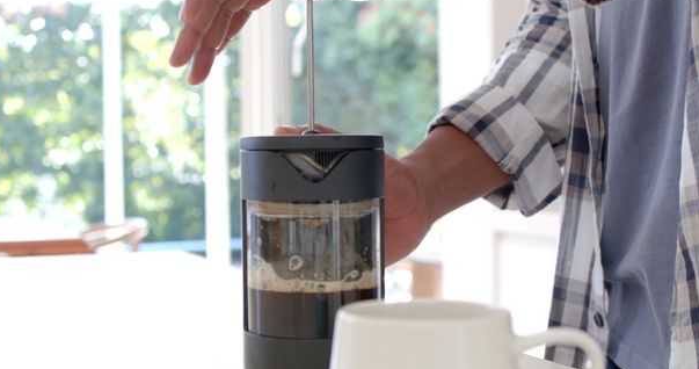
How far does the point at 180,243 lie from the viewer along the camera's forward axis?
357 inches

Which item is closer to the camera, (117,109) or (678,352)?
(678,352)

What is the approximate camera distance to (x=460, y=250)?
11.8ft

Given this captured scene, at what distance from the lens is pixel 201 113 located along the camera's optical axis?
27.8ft

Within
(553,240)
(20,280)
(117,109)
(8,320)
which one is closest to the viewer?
(8,320)

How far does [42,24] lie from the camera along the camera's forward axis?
787 cm

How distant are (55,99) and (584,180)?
740 cm

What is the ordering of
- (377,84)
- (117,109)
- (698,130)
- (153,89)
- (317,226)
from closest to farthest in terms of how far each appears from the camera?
(317,226), (698,130), (117,109), (153,89), (377,84)

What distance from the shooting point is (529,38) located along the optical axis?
1.27 m

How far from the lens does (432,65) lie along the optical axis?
10.1 meters

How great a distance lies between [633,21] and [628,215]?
20cm

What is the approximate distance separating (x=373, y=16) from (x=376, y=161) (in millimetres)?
9293

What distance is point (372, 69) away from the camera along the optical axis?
10020 millimetres

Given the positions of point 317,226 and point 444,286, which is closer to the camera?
point 317,226

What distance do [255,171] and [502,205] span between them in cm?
63

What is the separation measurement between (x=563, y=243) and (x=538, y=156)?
110mm

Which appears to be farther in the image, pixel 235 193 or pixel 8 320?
pixel 235 193

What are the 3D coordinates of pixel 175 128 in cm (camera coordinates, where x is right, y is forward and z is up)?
(-144, 846, 46)

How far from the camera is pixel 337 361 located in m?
0.50

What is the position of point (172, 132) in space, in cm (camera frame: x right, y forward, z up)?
(-147, 847, 43)

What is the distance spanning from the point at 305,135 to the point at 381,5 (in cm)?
941

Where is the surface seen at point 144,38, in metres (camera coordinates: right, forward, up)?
(-1.64, 8.18, 1.16)

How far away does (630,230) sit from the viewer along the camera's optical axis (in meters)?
1.08
